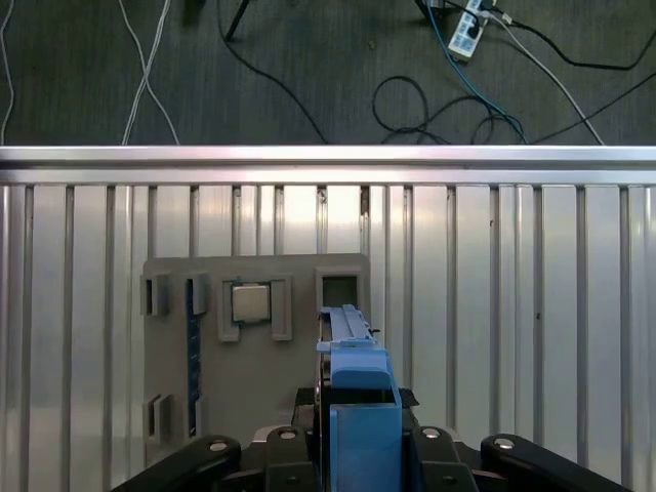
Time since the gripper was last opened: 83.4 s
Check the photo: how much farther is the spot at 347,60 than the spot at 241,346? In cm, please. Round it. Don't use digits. Eighty-six centimetres.
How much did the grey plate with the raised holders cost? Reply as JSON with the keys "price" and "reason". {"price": null, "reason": "I can't tell the price from a photo."}
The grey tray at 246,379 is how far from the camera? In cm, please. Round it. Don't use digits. Thirty-seven centimetres.
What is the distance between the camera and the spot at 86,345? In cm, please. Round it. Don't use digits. Thirty-eight centimetres.
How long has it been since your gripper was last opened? It has been 83.4 s since my gripper was last opened.
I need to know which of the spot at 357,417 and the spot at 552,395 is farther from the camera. The spot at 552,395.
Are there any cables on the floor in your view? Yes, several.
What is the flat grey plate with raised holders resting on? It is resting on a ridged, silvery metal surface.
